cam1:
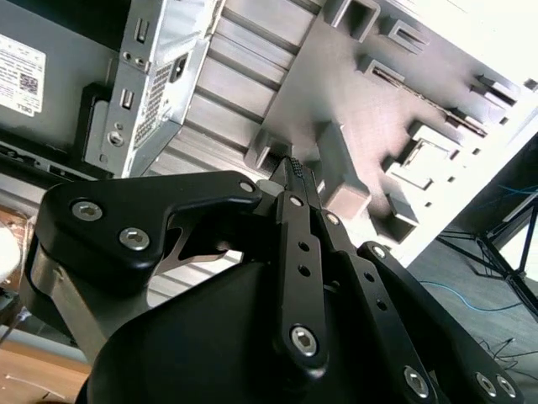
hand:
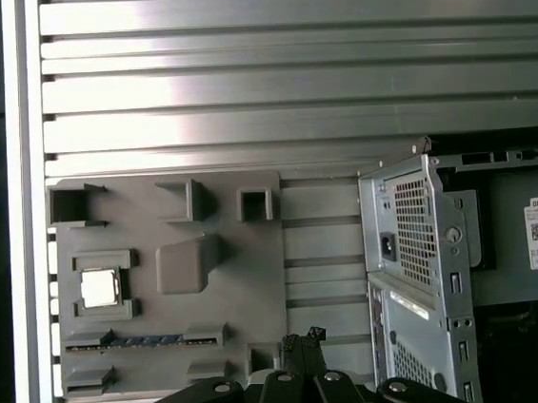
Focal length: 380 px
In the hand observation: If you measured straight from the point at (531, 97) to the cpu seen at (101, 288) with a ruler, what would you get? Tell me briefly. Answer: Just about 0.471m.
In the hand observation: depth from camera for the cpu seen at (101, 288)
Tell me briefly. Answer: It's roughly 0.353m from the lens.
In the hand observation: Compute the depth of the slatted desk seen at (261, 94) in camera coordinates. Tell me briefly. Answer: The slatted desk seen at (261, 94) sits about 0.383m away.
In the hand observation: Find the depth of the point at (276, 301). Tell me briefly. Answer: It's 0.369m away.
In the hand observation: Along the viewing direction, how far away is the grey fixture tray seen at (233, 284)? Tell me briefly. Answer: 0.368m, roughly.
